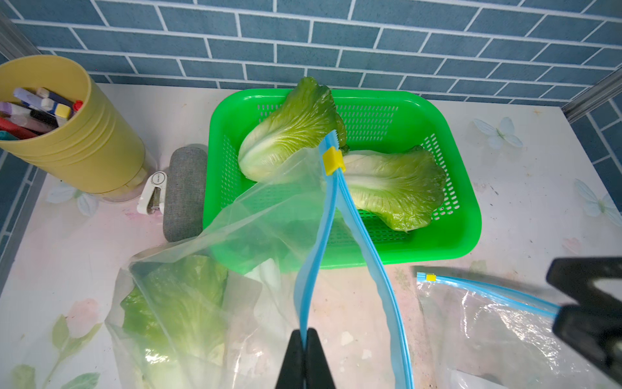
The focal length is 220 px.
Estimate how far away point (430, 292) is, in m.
0.359
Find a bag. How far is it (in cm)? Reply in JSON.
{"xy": [495, 346], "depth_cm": 34.5}
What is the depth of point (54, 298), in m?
0.304
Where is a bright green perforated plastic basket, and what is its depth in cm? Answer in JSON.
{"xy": [392, 120], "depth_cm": 38.5}
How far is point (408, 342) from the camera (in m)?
0.334
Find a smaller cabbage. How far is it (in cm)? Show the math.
Position in the image: (396, 184)
Edges: (393, 154), (399, 230)
Span in pixels = √((399 − 393)² + (230 − 154)²) = 76 px
Actual span ≈ 10.6 cm
Depth = focal length × actual span / span in pixels = 220 × 10.6 / 76 = 30.7 cm
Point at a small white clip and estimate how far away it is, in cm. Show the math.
Position in the image: (154, 192)
Edges: (150, 213), (154, 173)
Span in pixels = √((154 − 150)² + (213 − 173)²) = 40 px
Actual span ≈ 6.1 cm
Depth = focal length × actual span / span in pixels = 220 × 6.1 / 40 = 33.5 cm
